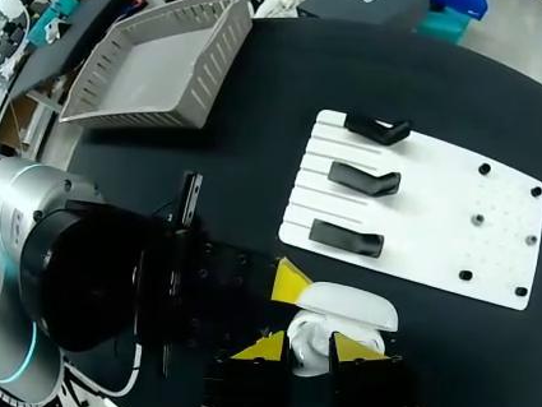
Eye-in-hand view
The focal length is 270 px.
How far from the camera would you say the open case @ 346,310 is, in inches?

4.4 in from the camera.

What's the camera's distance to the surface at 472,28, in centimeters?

Around 104.4 cm.

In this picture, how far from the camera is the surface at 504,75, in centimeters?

Depth: 24.8 cm.

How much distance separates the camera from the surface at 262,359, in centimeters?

Roughly 9.6 cm from the viewpoint.

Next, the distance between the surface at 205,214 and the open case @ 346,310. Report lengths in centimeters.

It comes to 24.1 cm.

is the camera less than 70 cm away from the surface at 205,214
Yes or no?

Yes.

